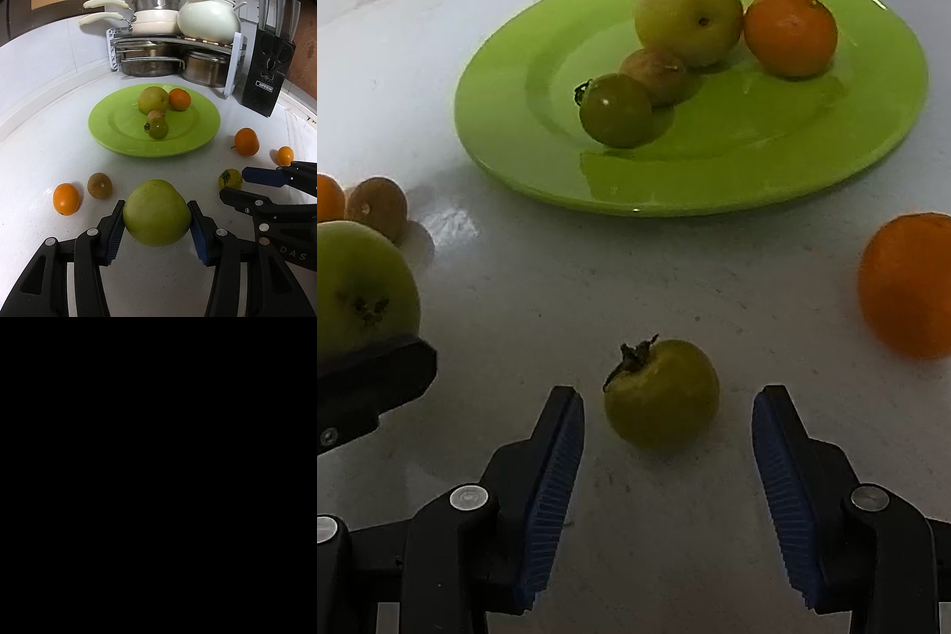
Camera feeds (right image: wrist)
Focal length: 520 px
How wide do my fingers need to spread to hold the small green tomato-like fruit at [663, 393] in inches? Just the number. 1.1
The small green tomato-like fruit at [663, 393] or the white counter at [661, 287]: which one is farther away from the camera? white counter
